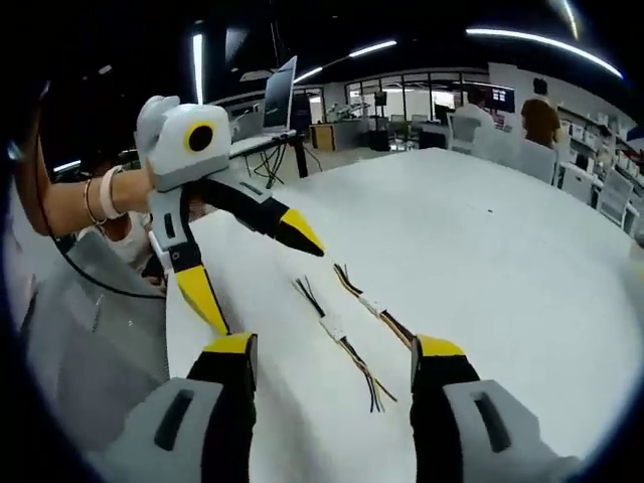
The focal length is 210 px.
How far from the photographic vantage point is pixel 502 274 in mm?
215

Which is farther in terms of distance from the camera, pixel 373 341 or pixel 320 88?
pixel 320 88

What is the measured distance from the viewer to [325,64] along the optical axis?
3.929 metres

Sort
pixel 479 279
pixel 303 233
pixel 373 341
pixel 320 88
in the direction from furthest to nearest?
pixel 320 88 > pixel 479 279 > pixel 373 341 > pixel 303 233

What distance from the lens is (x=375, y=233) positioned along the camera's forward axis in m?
0.332

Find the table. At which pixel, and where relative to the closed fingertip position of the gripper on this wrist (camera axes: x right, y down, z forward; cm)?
(503, 242), offset (27.8, -6.0, 13.8)

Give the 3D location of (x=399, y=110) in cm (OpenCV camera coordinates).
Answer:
(178.1, -337.0, 435.4)

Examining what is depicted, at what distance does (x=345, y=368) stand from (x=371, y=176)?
1.716ft

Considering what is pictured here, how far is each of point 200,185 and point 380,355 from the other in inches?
8.83

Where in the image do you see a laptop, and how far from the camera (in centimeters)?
(281, 96), 56.0 centimeters

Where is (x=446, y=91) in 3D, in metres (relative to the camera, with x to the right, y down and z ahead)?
(2.644, -3.462, 3.311)

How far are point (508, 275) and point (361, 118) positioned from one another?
16.463ft

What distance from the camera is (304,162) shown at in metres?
0.786

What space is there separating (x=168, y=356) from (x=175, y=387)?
20.3 centimetres

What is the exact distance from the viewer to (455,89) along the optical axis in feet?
10.237

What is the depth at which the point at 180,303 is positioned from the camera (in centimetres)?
24.9

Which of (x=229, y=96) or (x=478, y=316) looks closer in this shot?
(x=478, y=316)

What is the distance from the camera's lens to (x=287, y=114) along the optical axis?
0.525 meters

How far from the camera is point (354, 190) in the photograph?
0.500 metres
